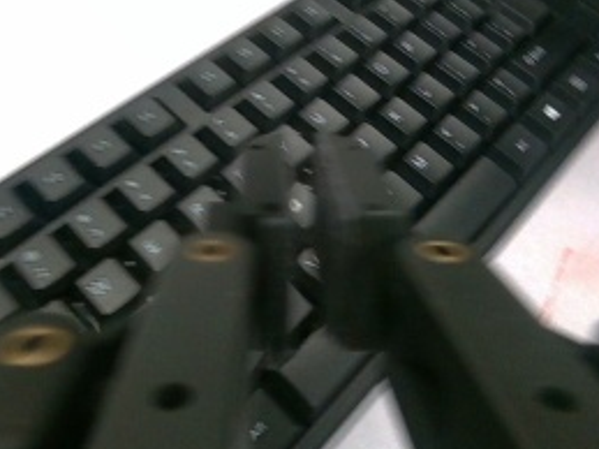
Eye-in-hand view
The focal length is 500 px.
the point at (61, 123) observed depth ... 19.0 cm
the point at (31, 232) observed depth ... 14.8 cm
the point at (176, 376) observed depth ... 5.1 cm
